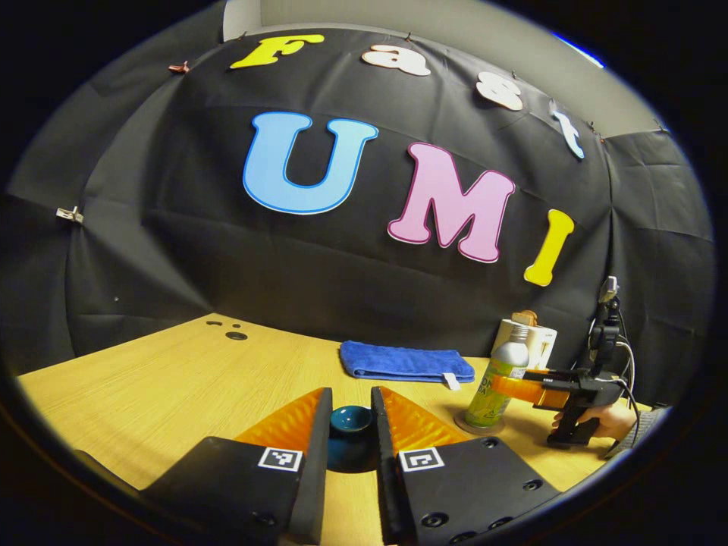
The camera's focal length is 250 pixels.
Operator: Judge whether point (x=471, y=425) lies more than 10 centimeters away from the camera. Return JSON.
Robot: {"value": true}
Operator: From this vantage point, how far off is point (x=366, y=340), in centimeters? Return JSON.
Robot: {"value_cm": 66.7}
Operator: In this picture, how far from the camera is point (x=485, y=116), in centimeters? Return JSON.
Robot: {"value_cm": 60.6}
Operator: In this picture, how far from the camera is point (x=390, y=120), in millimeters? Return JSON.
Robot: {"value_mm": 573}
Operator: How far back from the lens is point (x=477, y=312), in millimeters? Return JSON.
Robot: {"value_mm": 680}
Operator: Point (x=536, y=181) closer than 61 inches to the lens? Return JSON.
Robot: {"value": true}
